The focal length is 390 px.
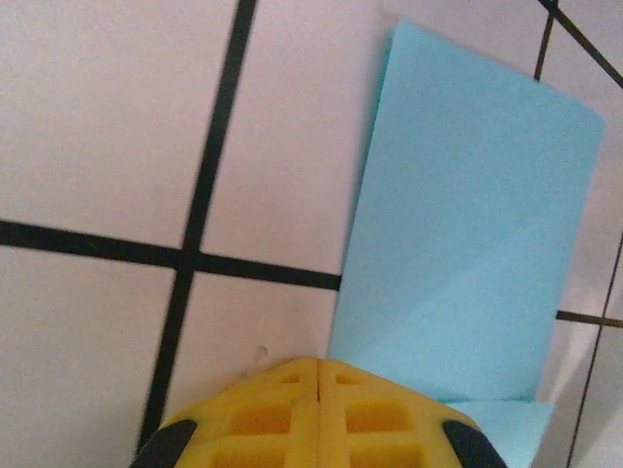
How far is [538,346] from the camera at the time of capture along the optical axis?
0.499 feet

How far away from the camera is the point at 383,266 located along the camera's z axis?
0.335 feet

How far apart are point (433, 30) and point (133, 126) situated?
7.9cm

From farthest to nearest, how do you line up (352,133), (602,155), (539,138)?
(602,155), (539,138), (352,133)

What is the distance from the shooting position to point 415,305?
0.364 ft

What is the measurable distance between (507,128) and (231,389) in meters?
0.111

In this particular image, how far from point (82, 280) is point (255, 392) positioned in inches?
1.45

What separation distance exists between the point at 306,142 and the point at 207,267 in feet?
0.110

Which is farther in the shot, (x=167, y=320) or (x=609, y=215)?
(x=609, y=215)

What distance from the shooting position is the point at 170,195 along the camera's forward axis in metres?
0.071

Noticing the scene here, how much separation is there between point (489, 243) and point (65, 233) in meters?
0.117

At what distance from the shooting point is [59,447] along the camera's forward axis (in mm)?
66

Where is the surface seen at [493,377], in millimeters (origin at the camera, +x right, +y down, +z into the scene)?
(65, 51, 138)

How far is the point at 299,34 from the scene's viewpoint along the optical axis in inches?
3.17

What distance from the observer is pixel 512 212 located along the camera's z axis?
0.430ft

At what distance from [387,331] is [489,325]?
4.7cm

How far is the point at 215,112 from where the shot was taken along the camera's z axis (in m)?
0.073

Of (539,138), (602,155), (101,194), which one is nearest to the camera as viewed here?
(101,194)

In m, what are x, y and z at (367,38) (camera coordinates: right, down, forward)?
(0.013, -0.045, 0.090)

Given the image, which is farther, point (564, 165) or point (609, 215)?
point (609, 215)

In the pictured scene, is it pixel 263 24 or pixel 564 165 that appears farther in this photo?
pixel 564 165

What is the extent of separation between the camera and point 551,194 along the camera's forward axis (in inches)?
5.63

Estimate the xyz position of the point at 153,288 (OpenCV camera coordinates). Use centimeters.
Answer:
(-2.9, 1.0, 7.1)
